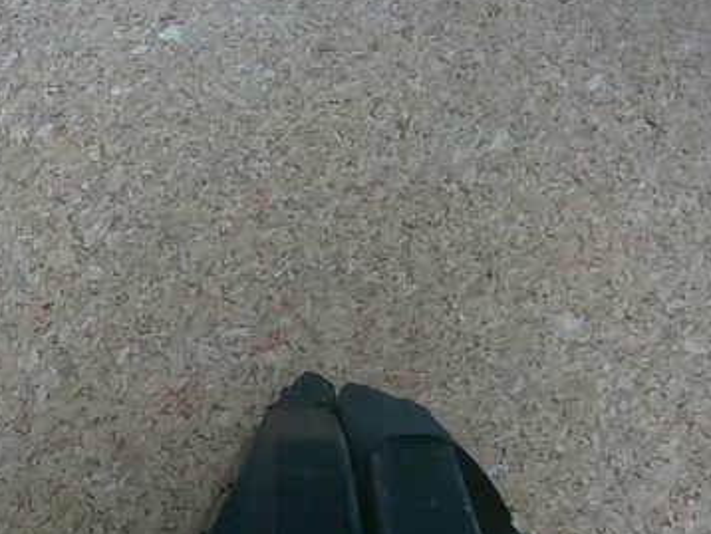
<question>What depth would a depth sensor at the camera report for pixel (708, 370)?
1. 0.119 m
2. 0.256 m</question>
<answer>1</answer>
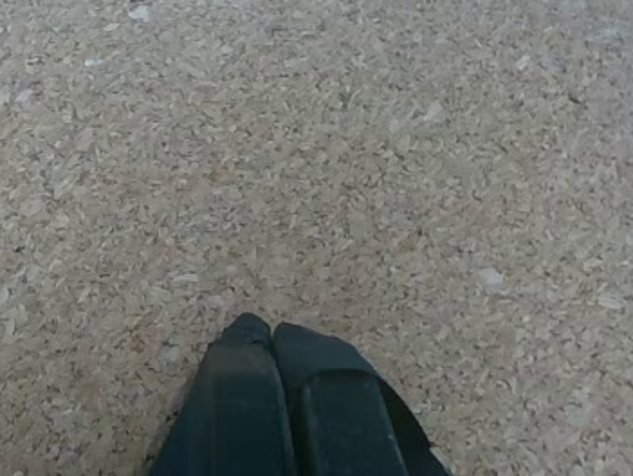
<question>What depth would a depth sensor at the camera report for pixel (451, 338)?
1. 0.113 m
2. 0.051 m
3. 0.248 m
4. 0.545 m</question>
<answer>1</answer>
